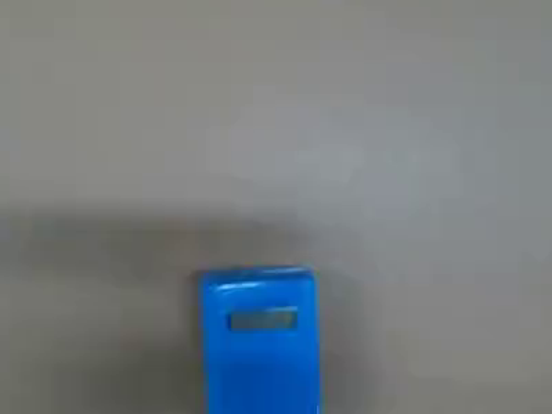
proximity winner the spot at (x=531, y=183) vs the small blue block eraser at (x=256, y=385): the small blue block eraser at (x=256, y=385)
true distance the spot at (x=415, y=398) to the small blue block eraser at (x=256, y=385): 90 mm
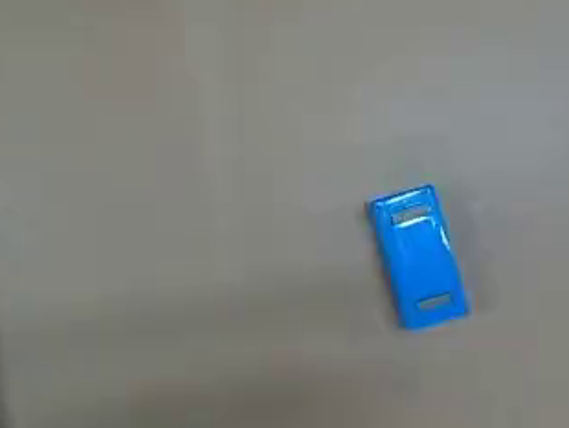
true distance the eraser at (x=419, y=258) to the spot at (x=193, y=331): 199 mm
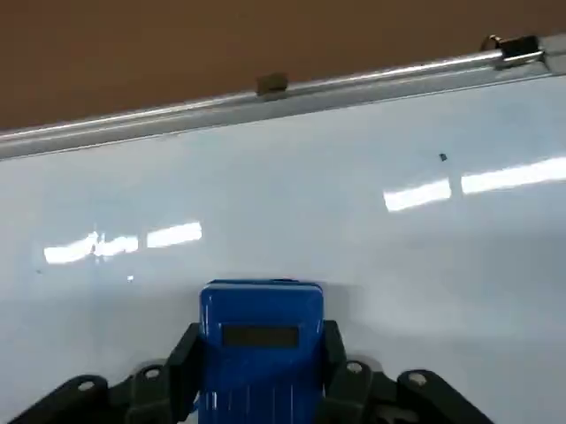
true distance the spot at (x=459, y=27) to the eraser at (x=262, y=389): 204 mm
